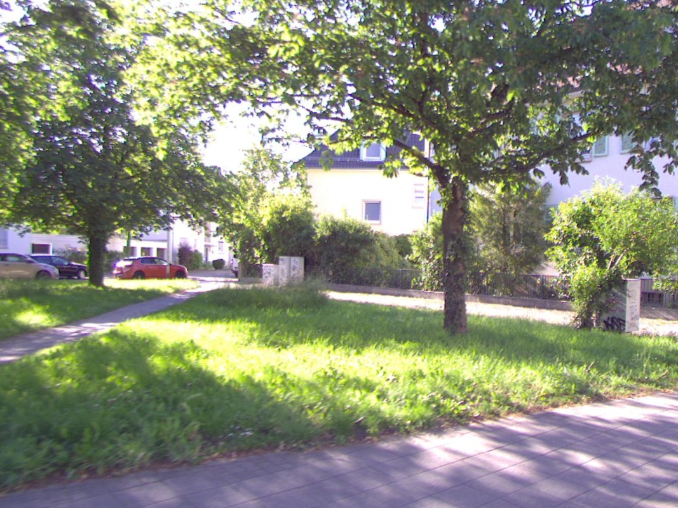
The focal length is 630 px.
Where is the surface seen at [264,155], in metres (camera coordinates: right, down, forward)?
(-4.30, -5.60, 38.44)

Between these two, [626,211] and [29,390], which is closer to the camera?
[29,390]

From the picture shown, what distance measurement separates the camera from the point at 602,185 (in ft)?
57.9

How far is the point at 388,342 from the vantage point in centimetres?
996

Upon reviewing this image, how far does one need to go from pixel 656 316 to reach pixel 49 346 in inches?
549

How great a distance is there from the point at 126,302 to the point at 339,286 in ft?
34.0

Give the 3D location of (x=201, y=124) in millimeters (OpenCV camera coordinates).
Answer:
(-2217, -2036, 10824)

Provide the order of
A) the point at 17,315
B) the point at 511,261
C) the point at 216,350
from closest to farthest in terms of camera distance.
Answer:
the point at 216,350, the point at 17,315, the point at 511,261

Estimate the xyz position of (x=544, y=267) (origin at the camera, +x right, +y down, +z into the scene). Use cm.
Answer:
(797, 48, 2362)

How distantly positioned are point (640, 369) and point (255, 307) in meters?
10.0

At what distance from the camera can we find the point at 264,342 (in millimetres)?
10299

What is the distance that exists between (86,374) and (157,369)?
2.19ft

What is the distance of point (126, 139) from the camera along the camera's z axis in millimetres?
23760

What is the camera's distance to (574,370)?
699 cm

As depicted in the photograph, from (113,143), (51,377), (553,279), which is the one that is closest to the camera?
(51,377)

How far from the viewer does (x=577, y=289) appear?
1208 centimetres

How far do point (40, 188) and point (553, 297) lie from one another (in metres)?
17.8

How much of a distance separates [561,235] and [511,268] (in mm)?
4307

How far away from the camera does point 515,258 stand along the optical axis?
2245cm

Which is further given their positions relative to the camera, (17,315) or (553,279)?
(553,279)

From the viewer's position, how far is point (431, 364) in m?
7.28

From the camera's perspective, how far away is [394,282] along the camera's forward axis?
1020 inches

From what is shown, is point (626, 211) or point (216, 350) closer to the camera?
point (216, 350)
